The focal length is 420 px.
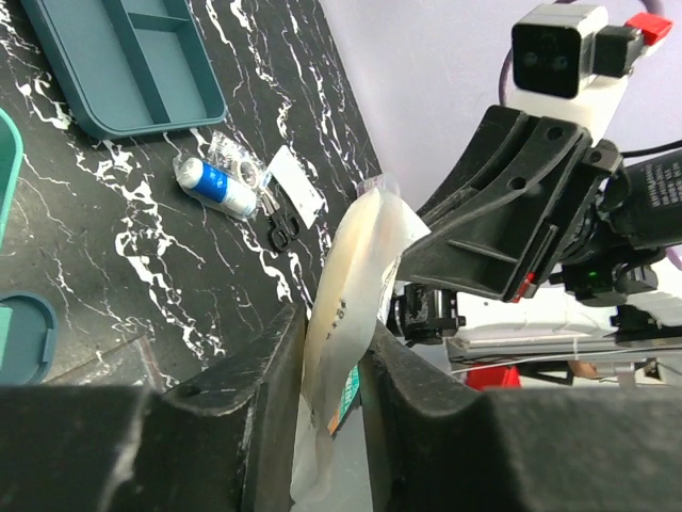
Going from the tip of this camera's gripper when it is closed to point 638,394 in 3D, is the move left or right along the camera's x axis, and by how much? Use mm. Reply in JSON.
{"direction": "right", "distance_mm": 27}

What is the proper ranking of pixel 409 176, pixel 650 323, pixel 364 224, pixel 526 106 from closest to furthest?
pixel 364 224 < pixel 526 106 < pixel 650 323 < pixel 409 176

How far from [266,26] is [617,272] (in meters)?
0.525

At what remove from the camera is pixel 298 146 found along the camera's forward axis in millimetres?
589

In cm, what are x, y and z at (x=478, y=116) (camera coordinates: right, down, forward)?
(25.5, -24.9, 72.8)

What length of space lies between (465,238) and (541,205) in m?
0.046

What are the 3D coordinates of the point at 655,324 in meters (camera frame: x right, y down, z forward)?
(0.378, 0.077, 0.484)

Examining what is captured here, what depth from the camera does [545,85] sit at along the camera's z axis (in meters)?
0.237

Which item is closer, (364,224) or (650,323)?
(364,224)

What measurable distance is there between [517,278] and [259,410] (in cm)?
19.8

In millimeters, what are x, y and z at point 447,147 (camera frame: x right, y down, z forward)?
(211, -206, 775)

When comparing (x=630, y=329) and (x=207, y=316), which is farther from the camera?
(x=630, y=329)

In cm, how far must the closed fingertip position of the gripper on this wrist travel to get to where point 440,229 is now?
8.4

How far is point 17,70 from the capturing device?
31.2cm

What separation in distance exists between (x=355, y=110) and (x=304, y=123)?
17.5cm

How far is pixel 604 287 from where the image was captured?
0.315 meters

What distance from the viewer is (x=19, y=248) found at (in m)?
0.294

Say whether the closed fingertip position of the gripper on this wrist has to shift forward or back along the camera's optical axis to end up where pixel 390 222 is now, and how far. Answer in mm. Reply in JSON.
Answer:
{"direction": "back", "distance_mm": 37}

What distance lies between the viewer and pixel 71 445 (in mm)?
31

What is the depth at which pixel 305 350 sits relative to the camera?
0.125 meters

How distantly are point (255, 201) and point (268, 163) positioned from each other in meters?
0.087

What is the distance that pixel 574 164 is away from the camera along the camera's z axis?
220 mm

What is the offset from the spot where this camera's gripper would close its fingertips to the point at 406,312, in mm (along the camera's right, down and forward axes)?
(104, 55, 436)

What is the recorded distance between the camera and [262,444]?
0.241 ft

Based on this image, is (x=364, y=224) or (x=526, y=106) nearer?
(x=364, y=224)

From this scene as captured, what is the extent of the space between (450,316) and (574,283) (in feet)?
0.765

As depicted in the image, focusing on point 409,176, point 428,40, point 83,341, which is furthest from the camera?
point 409,176
